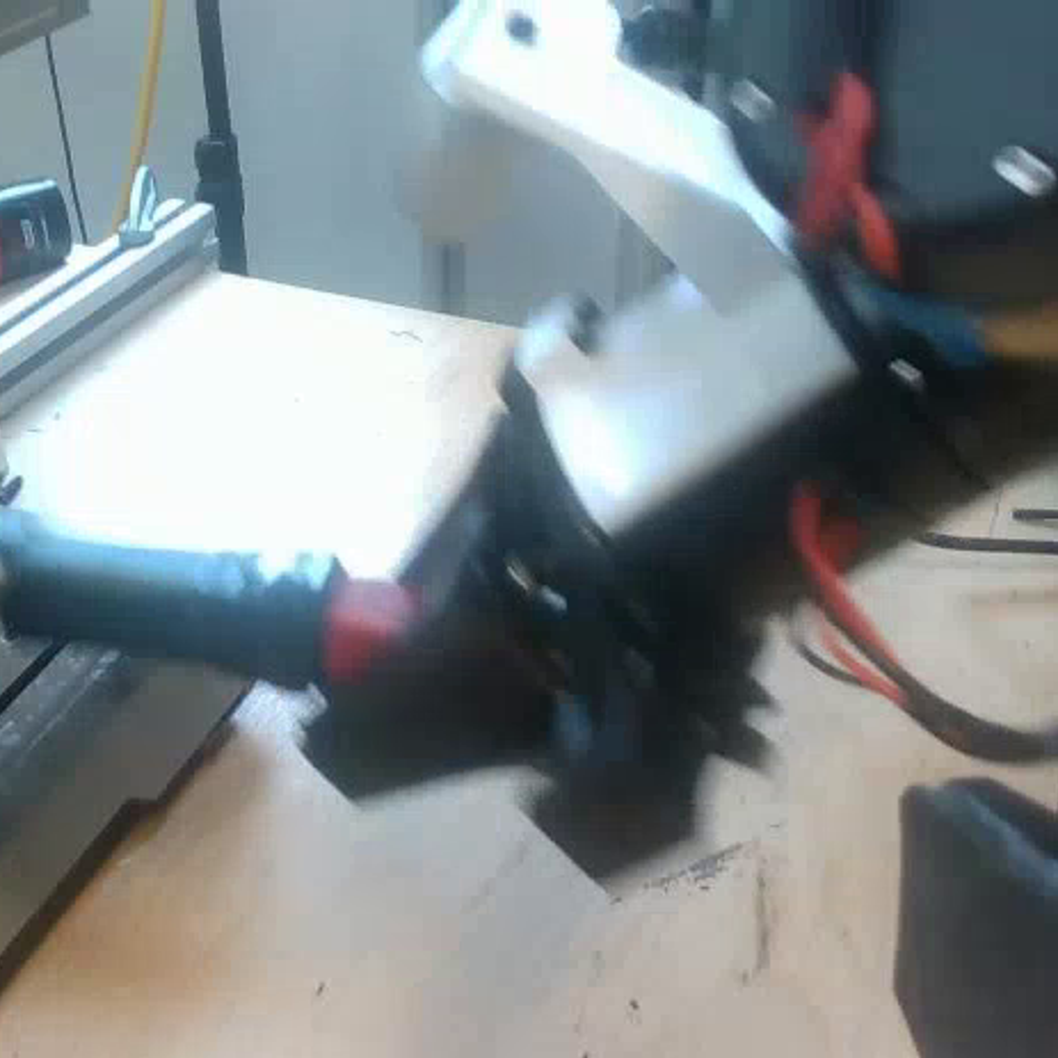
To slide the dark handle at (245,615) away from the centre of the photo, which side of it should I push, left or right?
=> Right.
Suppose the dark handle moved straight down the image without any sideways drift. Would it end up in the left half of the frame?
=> Yes.
